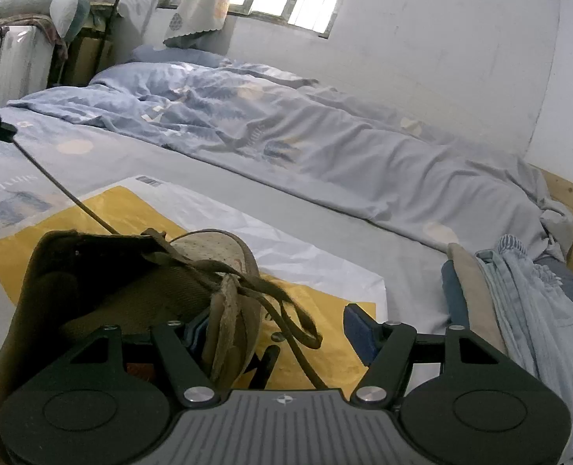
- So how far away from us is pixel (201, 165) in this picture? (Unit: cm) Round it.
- 55 centimetres or so.
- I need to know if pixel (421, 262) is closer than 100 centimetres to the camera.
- Yes
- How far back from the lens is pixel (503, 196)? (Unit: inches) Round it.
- I'd estimate 28 inches.
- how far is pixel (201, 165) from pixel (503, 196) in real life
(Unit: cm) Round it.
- It comes to 84 centimetres.
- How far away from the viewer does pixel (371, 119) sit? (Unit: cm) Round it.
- 99 centimetres.
